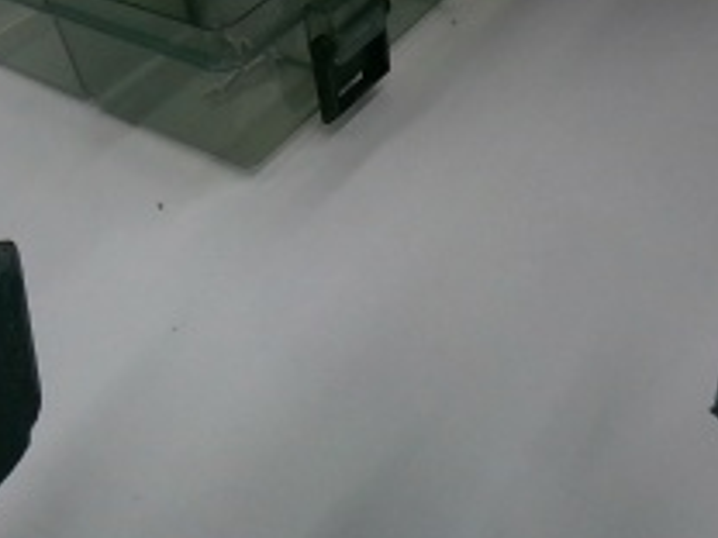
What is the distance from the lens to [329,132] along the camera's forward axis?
207mm

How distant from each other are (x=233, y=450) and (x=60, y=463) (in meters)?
0.034

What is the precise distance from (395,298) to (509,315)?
0.025 metres

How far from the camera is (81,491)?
0.139 meters

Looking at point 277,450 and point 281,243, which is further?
point 281,243

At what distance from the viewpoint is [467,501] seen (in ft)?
0.440

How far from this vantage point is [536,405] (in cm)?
14.7

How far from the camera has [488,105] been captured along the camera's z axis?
8.30 inches

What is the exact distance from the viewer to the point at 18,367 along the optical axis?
0.273 ft

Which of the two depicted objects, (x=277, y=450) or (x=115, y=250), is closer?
(x=277, y=450)

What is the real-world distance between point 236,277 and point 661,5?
0.532 feet

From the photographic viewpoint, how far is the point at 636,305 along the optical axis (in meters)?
0.162

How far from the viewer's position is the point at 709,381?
149mm

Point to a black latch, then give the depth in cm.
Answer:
(346, 50), 19.0 cm

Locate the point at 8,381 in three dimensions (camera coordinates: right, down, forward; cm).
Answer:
(-3.9, 1.3, 8.1)

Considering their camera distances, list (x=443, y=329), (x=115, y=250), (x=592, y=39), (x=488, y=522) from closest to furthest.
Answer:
1. (x=488, y=522)
2. (x=443, y=329)
3. (x=115, y=250)
4. (x=592, y=39)

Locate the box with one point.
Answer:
[163,12]

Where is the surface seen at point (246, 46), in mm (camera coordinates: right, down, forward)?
(-25, -50, 169)

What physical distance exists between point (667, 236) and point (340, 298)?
0.251 ft
